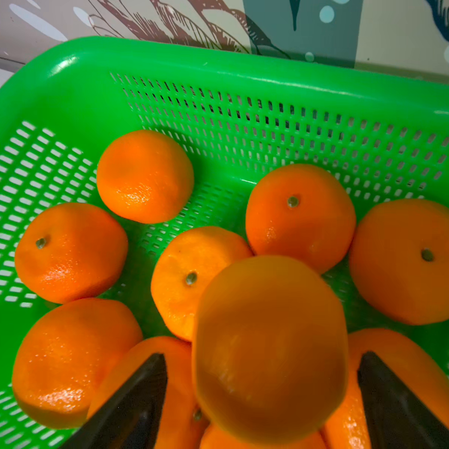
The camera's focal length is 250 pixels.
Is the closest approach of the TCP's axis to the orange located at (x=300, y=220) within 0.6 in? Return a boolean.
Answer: False
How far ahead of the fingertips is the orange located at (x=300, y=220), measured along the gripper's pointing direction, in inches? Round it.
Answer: 3
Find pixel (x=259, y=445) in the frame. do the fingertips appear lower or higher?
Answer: Higher
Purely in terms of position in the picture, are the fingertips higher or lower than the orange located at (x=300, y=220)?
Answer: Lower
